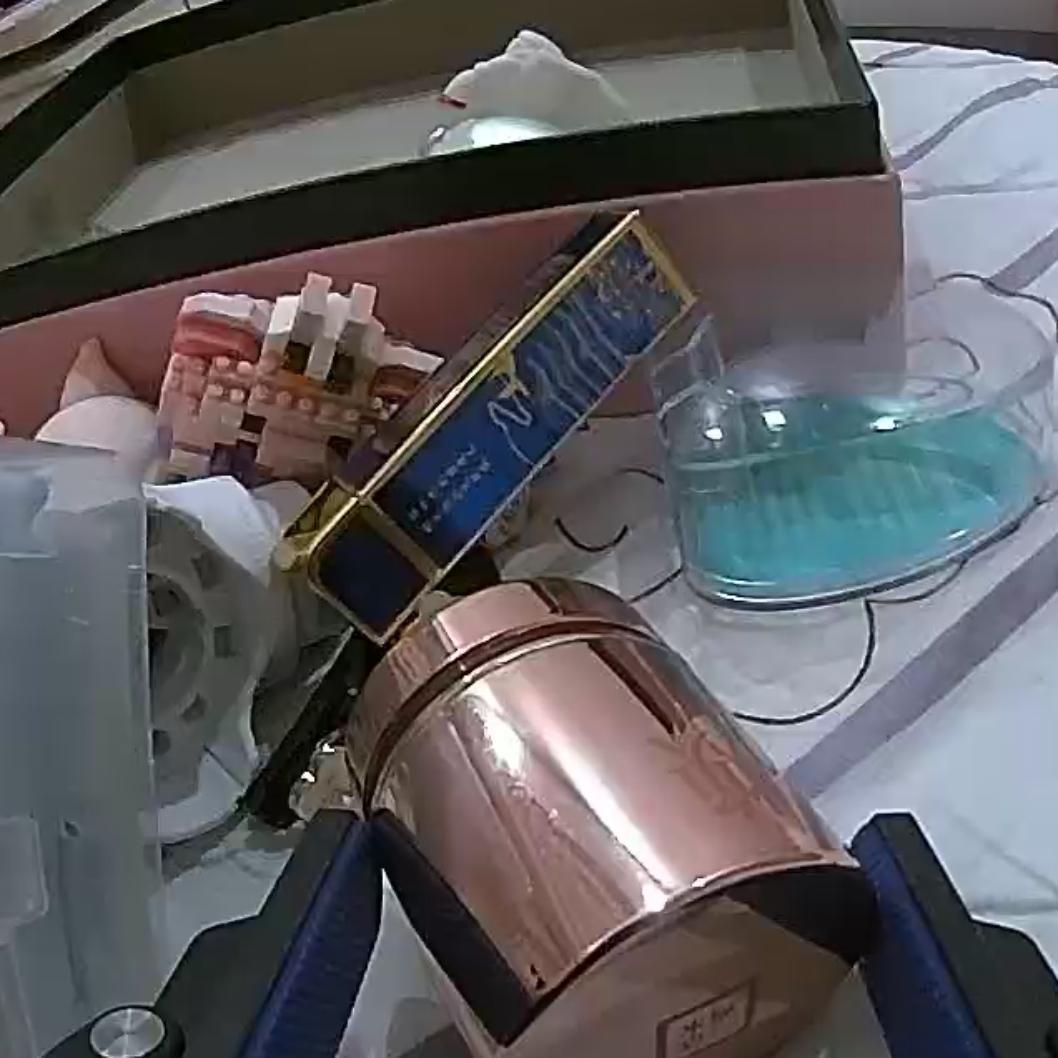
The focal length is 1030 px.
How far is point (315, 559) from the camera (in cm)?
14.6
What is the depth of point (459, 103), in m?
0.213
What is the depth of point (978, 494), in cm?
16.6
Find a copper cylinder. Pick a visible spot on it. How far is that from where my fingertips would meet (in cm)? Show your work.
Where the fingertips would meet: at (614, 863), depth ≈ 12.9 cm
Copper cylinder: at (631, 912), depth ≈ 8.7 cm
Forward = object depth − fingertip depth = 8.7 − 12.9 = -4.2 cm
Right of the fingertips ≈ 0.1 cm
Down from the fingertips ≈ -0.7 cm
Distance = √(forward² + right² + down²) = √((-4.2)² + 0.1² + (-0.7)²) = 4.3 cm
